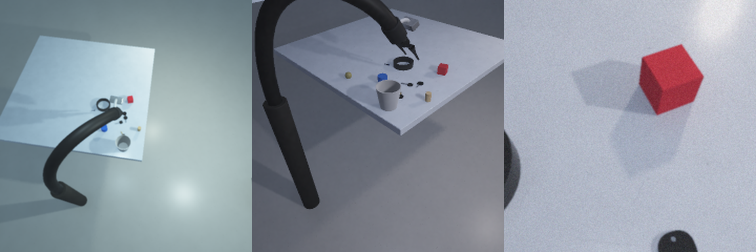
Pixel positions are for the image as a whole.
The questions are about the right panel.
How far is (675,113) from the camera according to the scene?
10.77 inches

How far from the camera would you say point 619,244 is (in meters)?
0.22

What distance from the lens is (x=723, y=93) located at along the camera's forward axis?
0.29m

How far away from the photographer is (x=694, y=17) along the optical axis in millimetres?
332

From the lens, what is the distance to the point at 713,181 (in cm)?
24.4

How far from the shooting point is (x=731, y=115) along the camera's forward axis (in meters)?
0.28

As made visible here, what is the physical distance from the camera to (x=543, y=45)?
0.30m

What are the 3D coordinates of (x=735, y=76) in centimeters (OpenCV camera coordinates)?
(9.8, -4.5, 29.6)

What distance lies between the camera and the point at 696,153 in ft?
0.84

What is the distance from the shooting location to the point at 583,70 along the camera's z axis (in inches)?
11.48
